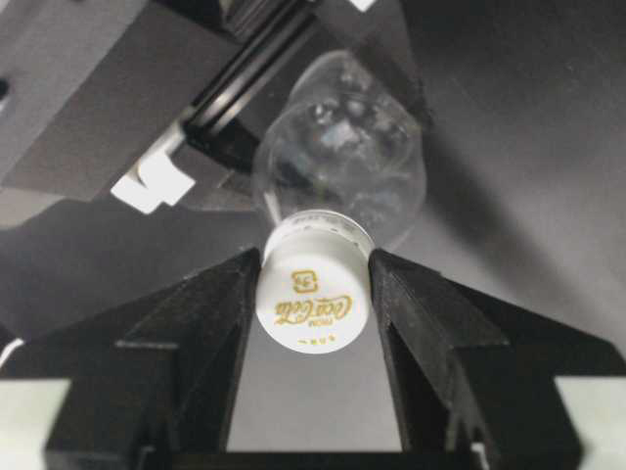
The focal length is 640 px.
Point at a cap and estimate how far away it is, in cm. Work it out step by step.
Position in the image: (314, 301)
Endpoints: (311, 353), (317, 210)
Size in pixels = sqrt((317 - 311)^2 + (353 - 210)^2) = 143 px
Real size ≈ 3.9 cm
Depth = focal length * real size / size in pixels = 640 * 3.9 / 143 = 17.5 cm
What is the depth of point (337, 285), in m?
0.159
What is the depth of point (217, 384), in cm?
12.5
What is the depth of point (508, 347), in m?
0.087
